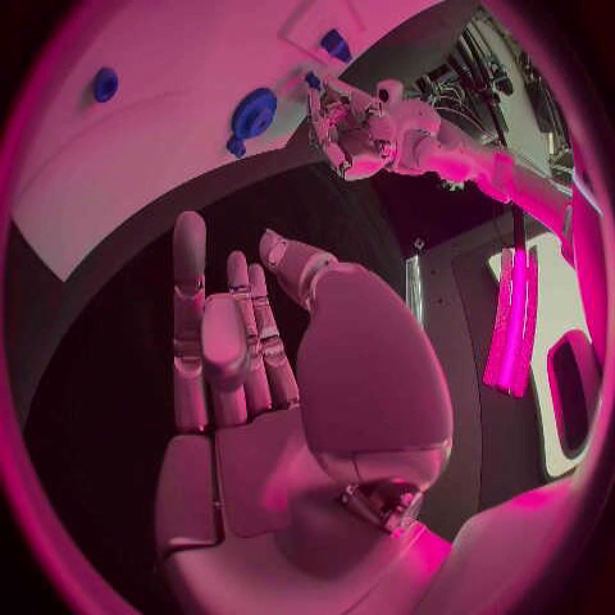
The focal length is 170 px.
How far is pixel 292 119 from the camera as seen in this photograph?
0.748ft

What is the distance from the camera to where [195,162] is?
0.152 metres

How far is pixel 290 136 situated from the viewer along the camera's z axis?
27.6cm

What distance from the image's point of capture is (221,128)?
0.461 feet

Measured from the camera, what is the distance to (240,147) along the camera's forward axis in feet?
0.577

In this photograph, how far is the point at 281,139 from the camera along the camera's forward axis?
0.264 metres

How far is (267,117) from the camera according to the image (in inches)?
6.12

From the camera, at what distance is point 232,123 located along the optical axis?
5.74 inches

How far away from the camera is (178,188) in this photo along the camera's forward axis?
17.5 cm
